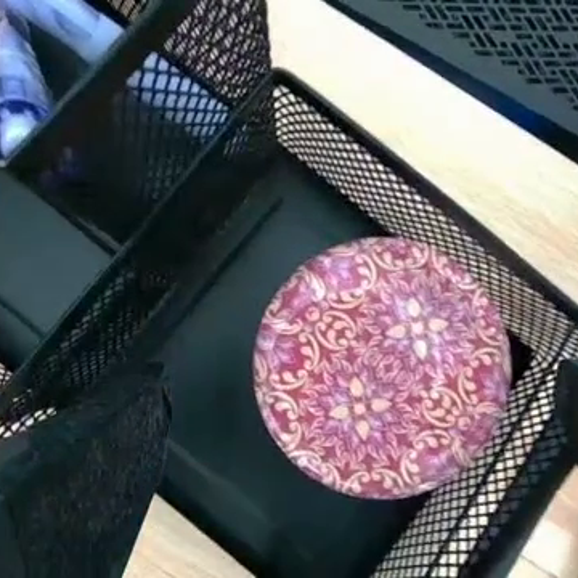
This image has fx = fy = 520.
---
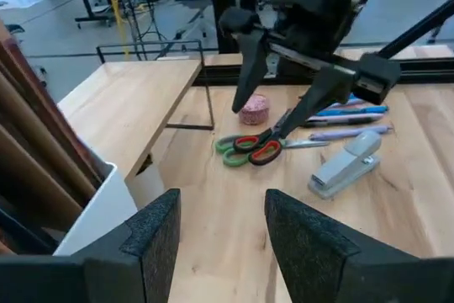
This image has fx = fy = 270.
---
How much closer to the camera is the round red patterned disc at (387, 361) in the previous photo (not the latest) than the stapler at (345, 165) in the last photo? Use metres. 0.273
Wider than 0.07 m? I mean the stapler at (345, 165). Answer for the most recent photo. no
